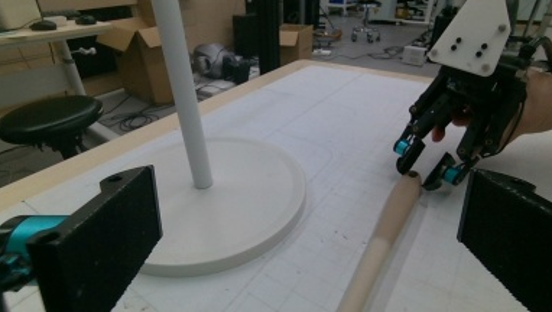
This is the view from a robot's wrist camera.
Measure how far the point at (187, 3) and the point at (292, 204) are from each other. [m]
I get 2.807 meters.

Measure how far the point at (72, 201) and the point at (528, 74) are from each other. [m]
I get 0.470 meters.

Measure how far the point at (344, 278) and the point at (360, 153) are from each other. [m]
I get 0.188 meters.

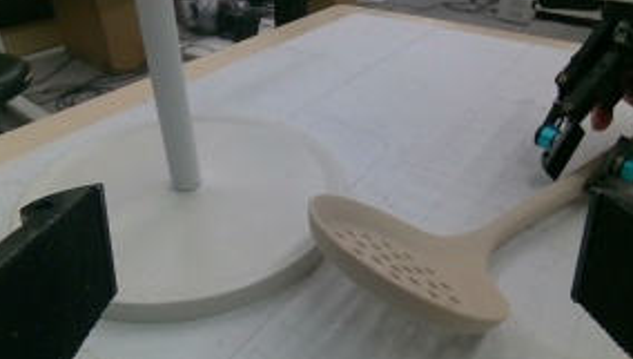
Measure how far the point at (61, 41) and the point at (47, 105) are from each other. [m]
I get 0.759 meters.

Measure how far the point at (500, 255) and the point at (422, 346) are from each other. [m]
I get 0.086 meters.

Measure how far the point at (281, 154) and the point at (306, 270) are from each other. [m]
I get 0.112 meters.

